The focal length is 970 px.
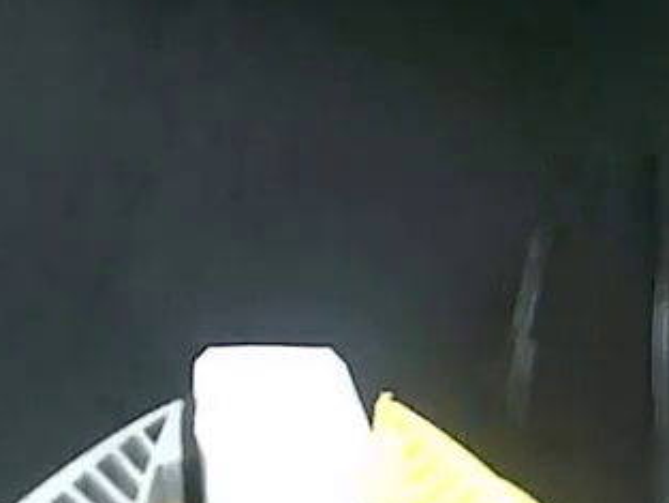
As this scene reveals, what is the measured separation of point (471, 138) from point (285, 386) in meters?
0.182

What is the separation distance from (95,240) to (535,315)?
0.129 m

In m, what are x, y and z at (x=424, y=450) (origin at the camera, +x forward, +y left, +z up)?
(0.122, -0.011, -0.025)

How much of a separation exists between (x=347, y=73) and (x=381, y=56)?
1.3cm

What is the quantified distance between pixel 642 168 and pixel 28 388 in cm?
19.5

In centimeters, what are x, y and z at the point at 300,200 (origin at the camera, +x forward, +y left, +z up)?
(28.3, 1.0, 1.5)

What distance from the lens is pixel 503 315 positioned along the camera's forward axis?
0.286m

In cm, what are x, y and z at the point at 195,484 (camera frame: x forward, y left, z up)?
(12.0, 1.7, -2.9)

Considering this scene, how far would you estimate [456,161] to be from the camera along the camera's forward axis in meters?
0.297

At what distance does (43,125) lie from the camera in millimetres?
272

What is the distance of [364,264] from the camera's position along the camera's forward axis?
0.281 metres

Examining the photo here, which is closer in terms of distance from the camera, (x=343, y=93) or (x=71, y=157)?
(x=71, y=157)

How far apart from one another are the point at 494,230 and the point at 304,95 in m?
0.070

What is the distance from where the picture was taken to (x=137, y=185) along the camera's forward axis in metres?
0.273

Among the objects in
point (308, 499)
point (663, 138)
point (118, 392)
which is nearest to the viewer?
point (308, 499)

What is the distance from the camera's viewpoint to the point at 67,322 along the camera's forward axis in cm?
25.9

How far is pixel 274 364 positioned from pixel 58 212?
0.149m

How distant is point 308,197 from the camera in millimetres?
283

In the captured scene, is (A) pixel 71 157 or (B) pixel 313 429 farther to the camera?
(A) pixel 71 157

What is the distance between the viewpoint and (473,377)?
0.916ft

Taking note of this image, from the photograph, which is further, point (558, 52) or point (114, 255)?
point (558, 52)

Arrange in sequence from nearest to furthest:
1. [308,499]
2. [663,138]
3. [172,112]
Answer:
[308,499] → [172,112] → [663,138]

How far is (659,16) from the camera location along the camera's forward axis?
327mm
